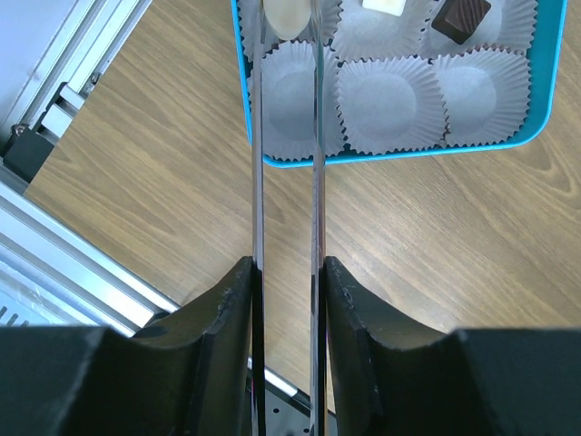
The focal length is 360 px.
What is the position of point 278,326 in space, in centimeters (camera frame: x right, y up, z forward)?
(-1.4, -9.8, 33.0)

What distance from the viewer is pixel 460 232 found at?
0.299m

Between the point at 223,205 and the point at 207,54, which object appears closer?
the point at 207,54

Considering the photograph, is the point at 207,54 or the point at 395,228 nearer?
the point at 207,54

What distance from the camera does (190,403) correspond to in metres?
0.063

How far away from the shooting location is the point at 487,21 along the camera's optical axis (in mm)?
238

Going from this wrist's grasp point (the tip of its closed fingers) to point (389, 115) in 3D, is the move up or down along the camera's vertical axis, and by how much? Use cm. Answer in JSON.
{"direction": "up", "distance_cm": 9.1}

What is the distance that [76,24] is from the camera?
28.1cm

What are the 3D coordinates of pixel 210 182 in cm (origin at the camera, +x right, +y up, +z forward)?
(-6.7, 3.1, 28.5)

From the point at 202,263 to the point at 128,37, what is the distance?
0.182 m

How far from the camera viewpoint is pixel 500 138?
0.241 meters

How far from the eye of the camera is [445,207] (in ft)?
0.959

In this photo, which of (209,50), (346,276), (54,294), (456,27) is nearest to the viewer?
(346,276)

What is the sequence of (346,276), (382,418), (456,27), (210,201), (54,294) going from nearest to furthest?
(382,418) < (346,276) < (456,27) < (210,201) < (54,294)

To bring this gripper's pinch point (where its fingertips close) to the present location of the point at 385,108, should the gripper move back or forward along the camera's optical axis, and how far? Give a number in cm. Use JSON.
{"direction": "forward", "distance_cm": 9.8}

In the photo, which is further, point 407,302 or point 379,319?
point 407,302

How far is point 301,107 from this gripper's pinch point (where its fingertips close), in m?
0.150

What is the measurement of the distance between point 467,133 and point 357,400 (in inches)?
9.21

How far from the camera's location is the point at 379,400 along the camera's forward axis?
6.3 cm

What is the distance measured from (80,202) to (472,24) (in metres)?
0.321

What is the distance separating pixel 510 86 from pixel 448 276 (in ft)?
0.522

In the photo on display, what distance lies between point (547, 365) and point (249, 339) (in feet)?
0.357

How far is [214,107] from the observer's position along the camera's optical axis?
26.6cm

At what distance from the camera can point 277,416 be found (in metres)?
0.358

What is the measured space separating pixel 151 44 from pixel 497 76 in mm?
246

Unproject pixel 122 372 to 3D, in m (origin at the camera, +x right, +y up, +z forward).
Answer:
(-0.021, -0.018, 0.042)

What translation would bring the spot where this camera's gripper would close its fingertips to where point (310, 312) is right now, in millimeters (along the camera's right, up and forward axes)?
(17, -66, 175)
